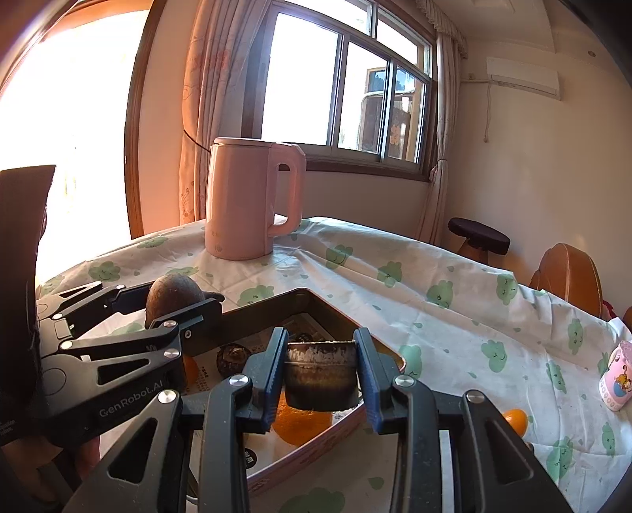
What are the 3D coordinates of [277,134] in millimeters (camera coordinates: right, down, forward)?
(-223, -754, 1163)

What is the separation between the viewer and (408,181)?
6.124 ft

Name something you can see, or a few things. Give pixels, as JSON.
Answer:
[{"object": "small orange fruit", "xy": [516, 420]}, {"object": "pink printed cup", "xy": [616, 375]}]

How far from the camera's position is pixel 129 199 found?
30.23 inches

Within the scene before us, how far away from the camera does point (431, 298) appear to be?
35.5 cm

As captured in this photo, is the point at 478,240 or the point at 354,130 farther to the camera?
the point at 478,240

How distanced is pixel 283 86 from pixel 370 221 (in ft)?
3.755

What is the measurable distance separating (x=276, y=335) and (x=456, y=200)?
257.5cm

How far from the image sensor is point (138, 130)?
652 millimetres

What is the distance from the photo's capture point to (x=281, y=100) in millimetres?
1067

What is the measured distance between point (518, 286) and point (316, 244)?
0.378m

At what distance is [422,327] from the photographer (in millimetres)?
298

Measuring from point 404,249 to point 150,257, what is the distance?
17.98 inches

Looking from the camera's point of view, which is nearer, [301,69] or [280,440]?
[280,440]

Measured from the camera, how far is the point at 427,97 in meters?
1.645

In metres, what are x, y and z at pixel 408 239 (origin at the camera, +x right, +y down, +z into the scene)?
(0.162, -0.058, 0.414)

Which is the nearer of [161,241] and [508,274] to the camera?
[508,274]

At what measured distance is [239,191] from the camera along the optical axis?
1.232 feet
